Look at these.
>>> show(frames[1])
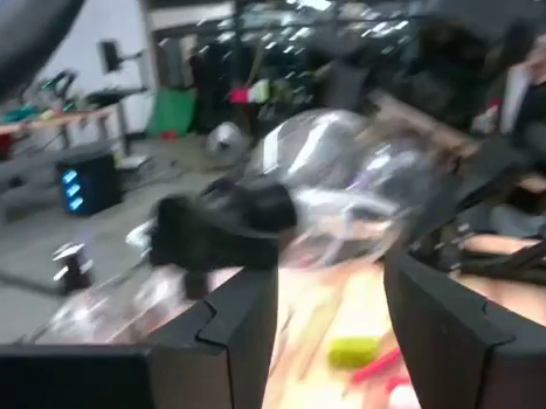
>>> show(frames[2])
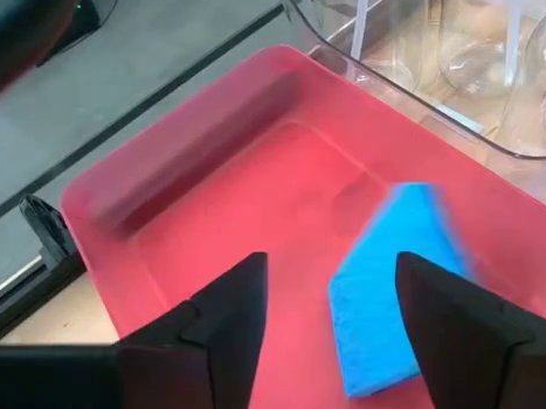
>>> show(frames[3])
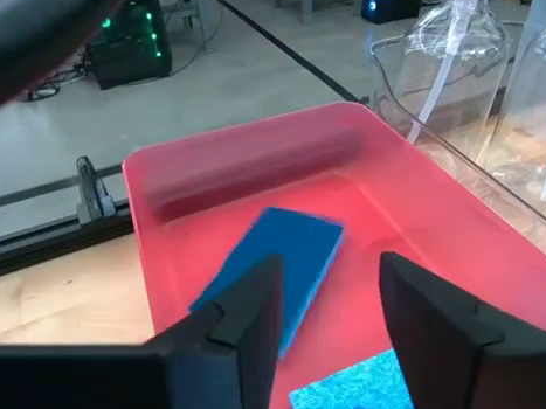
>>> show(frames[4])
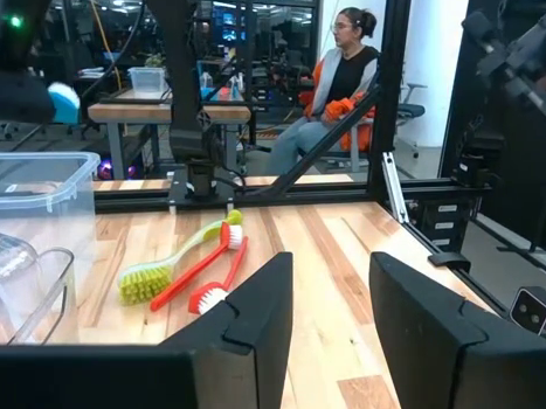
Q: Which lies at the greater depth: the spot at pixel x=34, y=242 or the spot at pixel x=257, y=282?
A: spot at pixel x=34, y=242
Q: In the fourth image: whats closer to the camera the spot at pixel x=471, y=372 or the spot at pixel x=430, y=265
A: spot at pixel x=471, y=372
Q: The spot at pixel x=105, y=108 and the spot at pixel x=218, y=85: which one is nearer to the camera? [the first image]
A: spot at pixel x=105, y=108
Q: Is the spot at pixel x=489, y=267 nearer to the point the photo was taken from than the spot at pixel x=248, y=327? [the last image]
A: no
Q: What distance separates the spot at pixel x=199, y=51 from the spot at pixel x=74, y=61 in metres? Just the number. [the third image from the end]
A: 0.80
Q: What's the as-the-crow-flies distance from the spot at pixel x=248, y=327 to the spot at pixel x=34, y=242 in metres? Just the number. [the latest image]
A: 0.42
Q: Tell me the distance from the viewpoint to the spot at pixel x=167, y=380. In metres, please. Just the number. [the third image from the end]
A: 0.05
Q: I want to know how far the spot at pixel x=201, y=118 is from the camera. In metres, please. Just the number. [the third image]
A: 2.17
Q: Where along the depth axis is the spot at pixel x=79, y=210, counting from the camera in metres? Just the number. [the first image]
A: 3.50
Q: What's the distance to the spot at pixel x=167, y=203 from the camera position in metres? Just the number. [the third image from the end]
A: 0.30
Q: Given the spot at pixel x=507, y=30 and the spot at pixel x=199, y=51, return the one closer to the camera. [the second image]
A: spot at pixel x=507, y=30
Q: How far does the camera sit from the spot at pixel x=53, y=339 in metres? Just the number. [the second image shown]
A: 0.27
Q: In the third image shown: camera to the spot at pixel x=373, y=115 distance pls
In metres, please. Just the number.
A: 0.29
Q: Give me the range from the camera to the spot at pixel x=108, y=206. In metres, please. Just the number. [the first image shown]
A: 3.63
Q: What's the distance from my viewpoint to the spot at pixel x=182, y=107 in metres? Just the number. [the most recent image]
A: 0.65
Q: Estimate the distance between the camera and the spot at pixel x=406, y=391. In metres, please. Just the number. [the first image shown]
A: 0.39
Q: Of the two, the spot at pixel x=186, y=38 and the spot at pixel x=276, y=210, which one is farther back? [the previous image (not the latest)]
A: spot at pixel x=186, y=38
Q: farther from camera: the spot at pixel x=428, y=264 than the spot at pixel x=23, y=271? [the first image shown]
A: no
